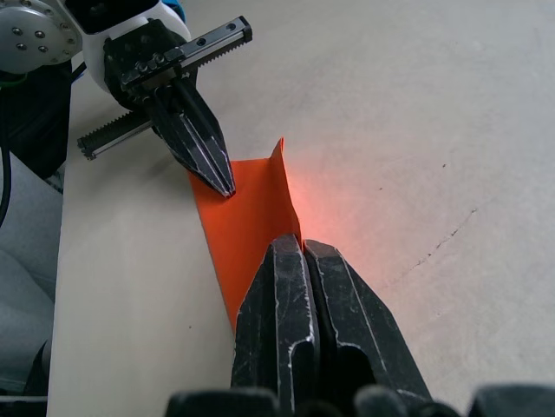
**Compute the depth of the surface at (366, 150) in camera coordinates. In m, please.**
Roughly 0.162 meters.

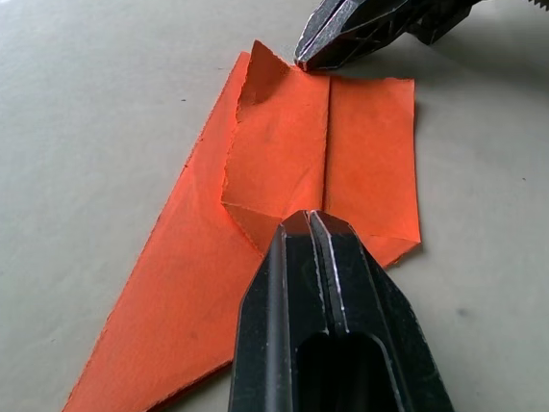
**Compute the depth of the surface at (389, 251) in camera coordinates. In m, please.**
Roughly 0.111 meters.

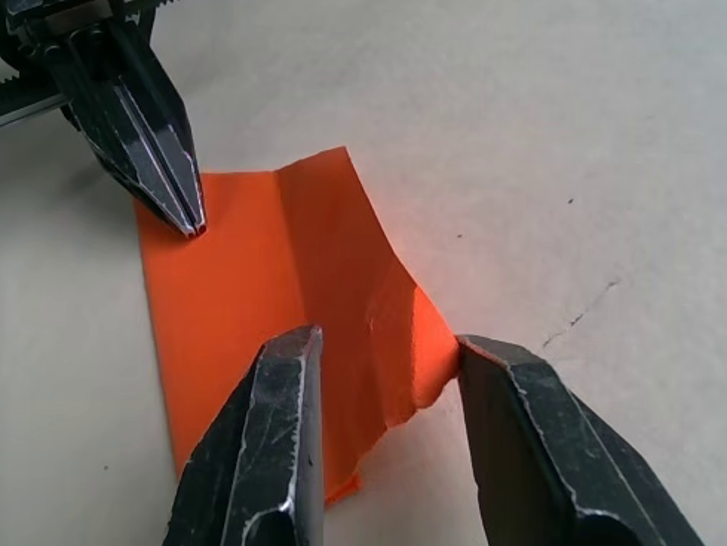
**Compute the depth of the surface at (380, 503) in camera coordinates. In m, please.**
Roughly 0.107 meters.

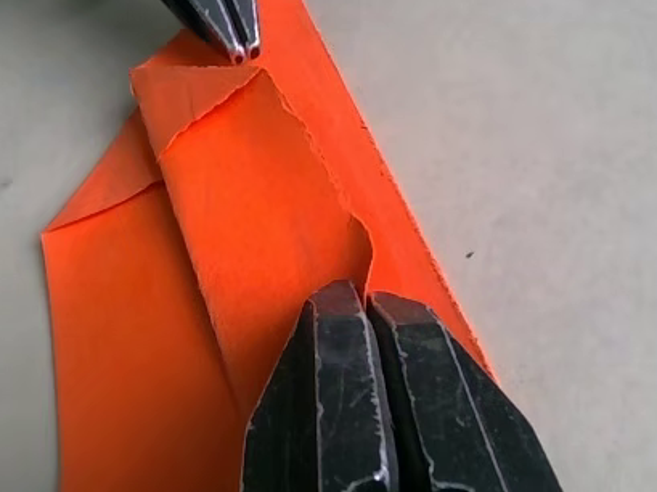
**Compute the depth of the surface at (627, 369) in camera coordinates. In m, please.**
Roughly 0.103 meters.

